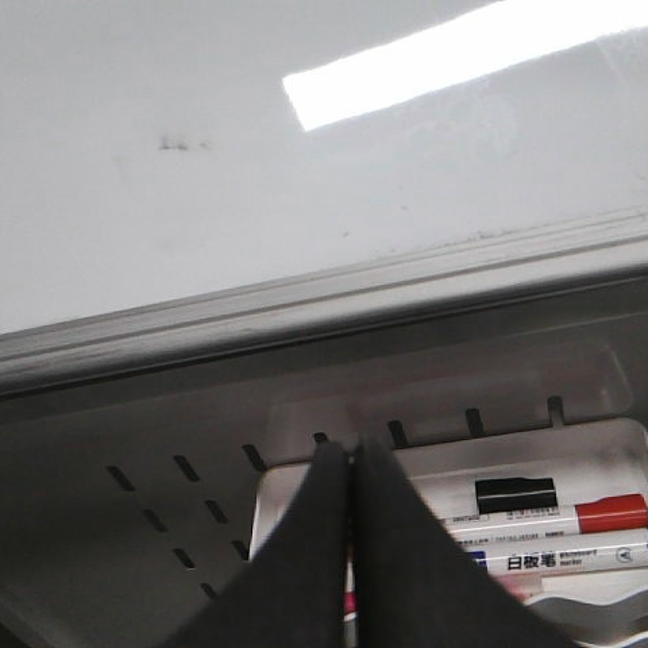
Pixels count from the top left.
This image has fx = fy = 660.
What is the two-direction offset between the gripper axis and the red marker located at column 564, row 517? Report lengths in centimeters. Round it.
Right: 10 centimeters and down: 13 centimeters
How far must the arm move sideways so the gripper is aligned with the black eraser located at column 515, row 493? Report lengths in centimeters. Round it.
Right: 8 centimeters
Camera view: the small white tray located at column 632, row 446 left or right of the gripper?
Right
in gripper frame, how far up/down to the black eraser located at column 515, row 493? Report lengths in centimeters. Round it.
Down: 13 centimeters
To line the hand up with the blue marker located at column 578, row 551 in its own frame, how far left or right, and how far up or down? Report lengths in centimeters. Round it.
Right: 10 centimeters and down: 14 centimeters
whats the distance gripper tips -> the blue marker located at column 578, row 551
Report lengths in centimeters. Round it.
Approx. 22 centimeters
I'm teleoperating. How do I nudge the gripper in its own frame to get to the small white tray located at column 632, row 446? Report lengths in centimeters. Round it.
Right: 14 centimeters, down: 11 centimeters and forward: 18 centimeters
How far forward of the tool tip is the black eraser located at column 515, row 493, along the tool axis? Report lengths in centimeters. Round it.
Approx. 18 centimeters
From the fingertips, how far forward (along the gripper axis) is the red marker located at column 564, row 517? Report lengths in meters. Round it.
Approx. 0.16 meters
